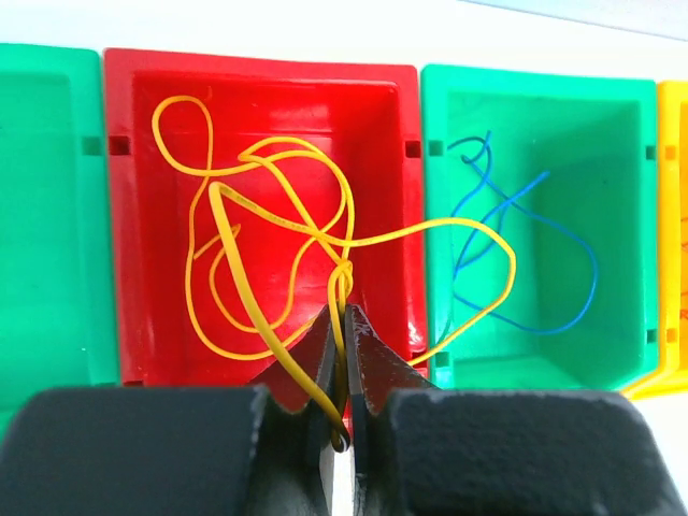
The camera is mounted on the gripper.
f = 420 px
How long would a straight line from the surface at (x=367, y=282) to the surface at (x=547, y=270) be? 12.1 cm
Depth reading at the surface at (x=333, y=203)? 24.3 cm
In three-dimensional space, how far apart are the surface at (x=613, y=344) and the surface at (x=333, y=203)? 16.8 cm
